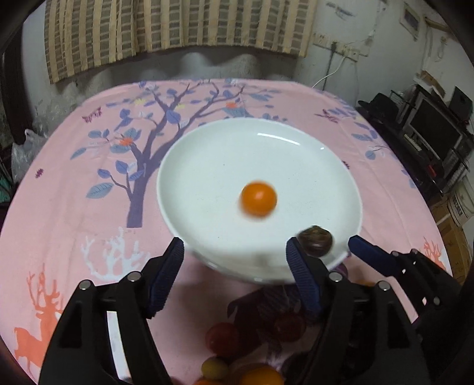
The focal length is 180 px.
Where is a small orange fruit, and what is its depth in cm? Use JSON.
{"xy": [257, 197], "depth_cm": 17.7}
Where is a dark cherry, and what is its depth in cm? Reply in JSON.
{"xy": [222, 336], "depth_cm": 11.0}
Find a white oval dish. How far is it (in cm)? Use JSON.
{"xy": [206, 169], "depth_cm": 24.1}
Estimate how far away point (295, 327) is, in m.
0.12
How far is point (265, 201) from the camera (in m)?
0.18
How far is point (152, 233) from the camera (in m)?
0.18
